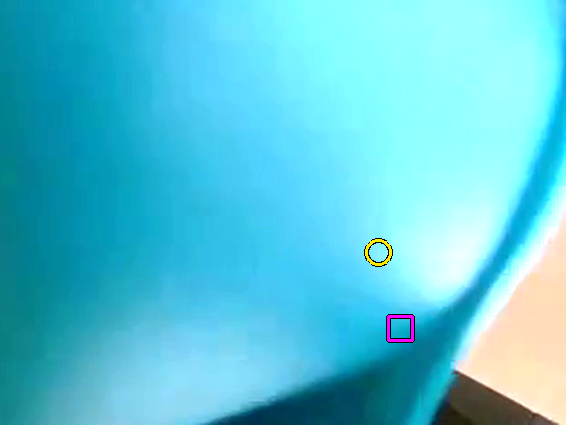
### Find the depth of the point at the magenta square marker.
6.6 cm

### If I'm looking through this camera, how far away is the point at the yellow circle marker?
6.1 cm

